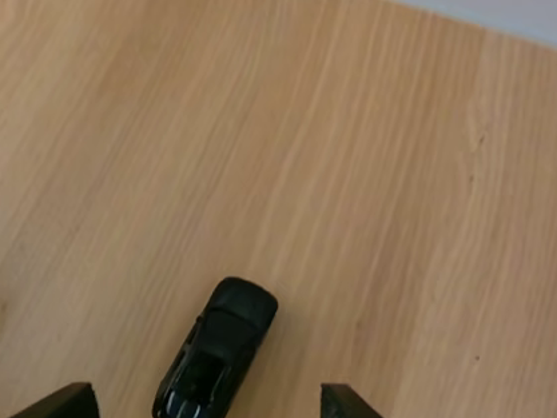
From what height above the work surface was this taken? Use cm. 22.1 cm
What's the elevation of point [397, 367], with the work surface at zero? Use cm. 0.0 cm
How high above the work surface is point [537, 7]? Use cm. 1.9 cm
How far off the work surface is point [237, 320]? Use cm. 1.8 cm
